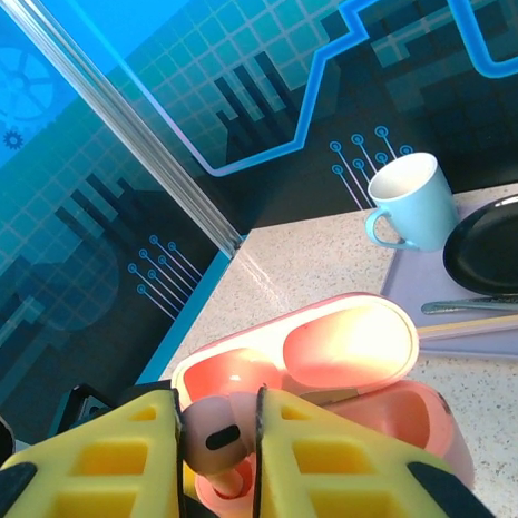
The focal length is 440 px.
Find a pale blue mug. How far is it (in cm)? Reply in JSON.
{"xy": [420, 222], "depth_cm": 51.4}
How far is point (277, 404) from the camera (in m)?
0.08
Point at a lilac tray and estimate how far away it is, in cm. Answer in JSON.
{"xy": [418, 279], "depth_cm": 52.9}
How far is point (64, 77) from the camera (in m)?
0.77
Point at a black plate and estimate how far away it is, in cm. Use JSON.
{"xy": [507, 250], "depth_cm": 46.6}
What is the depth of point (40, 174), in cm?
72.7
